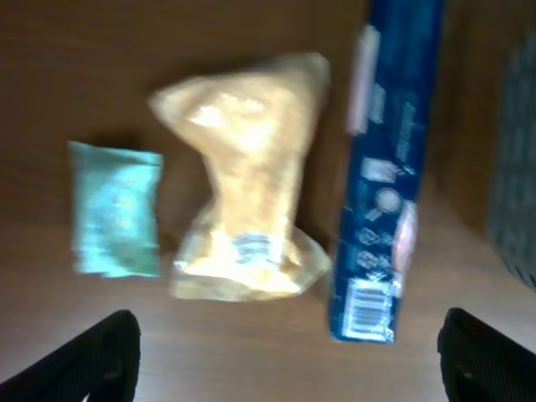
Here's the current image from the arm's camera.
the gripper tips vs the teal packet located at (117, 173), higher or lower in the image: lower
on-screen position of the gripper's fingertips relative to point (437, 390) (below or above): above
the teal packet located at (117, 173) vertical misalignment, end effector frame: down 40 millimeters
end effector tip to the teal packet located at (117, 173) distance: 265 millimeters
